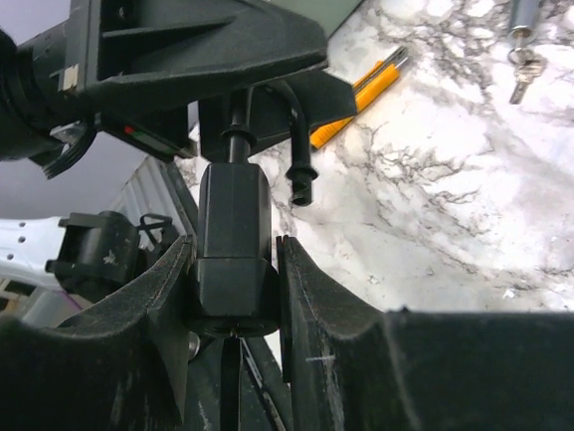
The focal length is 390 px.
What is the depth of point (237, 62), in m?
0.13
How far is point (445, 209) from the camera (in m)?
0.30
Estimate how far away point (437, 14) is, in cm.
38.8
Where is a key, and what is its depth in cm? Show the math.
Position in the image: (532, 68)
Endpoints: (512, 93), (539, 57)
Span in the image = sqrt((539 - 512)^2 + (93 - 57)^2) = 45 px
Actual span: about 3.4 cm
Depth = focal length * actual span / span in the image = 390 * 3.4 / 45 = 29.5 cm
